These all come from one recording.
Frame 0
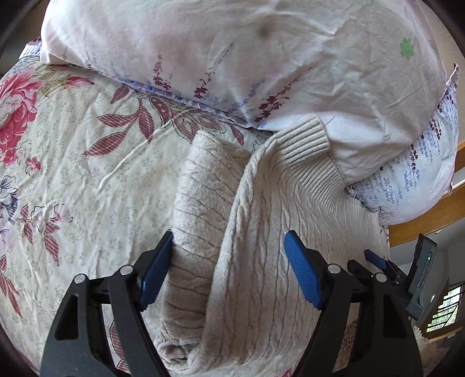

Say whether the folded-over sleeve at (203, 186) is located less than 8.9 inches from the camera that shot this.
Yep.
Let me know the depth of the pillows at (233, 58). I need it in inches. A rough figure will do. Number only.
4
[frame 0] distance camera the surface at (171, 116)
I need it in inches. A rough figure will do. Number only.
6
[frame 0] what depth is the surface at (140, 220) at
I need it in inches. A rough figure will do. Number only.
4
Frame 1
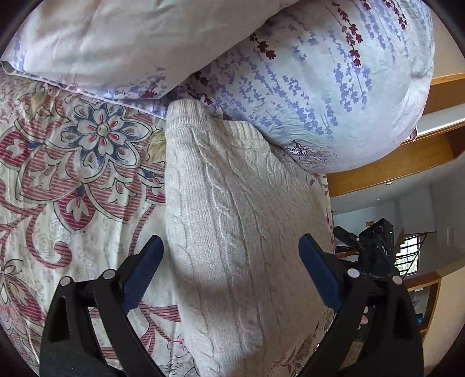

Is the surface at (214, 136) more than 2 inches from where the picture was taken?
Yep.
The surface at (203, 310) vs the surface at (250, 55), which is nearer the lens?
surface at (203, 310)
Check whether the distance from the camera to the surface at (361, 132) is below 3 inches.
Nope.
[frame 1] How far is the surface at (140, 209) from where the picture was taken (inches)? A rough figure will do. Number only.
4
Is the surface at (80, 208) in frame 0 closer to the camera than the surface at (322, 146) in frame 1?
Yep.
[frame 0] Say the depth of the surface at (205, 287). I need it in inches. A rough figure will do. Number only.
4
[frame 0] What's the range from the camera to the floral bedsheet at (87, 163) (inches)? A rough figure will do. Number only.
4
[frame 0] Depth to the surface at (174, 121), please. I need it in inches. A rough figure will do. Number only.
6
